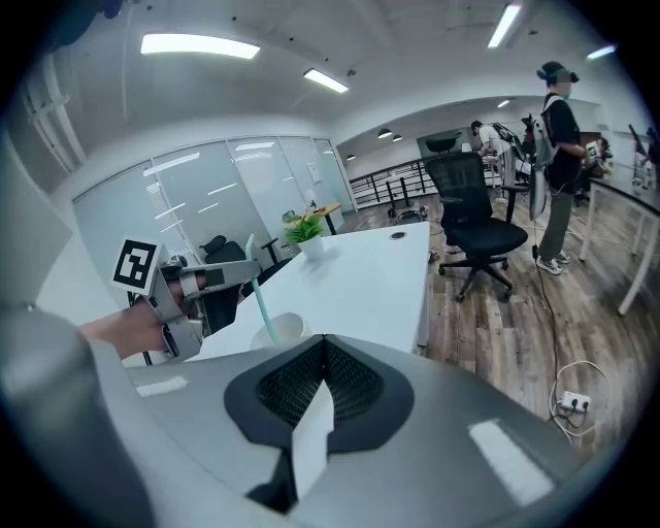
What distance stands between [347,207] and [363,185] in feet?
2.884

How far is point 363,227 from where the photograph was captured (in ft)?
9.800

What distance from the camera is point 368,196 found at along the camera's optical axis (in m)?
4.499

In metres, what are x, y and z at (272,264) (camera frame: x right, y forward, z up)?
(-0.879, 2.356, -0.057)

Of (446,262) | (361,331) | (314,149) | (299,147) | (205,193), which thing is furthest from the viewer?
(314,149)

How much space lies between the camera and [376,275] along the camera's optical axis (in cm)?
39.4

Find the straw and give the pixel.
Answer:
[260,300]

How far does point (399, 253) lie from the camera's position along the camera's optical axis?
44.3 cm

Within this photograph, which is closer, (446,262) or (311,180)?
(446,262)

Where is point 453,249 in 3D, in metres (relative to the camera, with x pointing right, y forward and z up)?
(0.995, 1.060, 0.095)

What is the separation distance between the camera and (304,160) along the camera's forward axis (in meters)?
2.935

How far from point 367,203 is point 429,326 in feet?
13.613

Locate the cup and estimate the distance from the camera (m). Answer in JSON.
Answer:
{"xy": [279, 331], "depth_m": 0.258}

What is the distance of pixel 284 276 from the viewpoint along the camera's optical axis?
0.618m

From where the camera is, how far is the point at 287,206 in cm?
260.4

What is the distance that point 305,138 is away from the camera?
294.6cm

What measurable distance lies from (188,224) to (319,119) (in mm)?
3986

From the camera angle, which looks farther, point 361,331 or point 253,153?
point 253,153

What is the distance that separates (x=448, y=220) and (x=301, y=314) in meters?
1.214
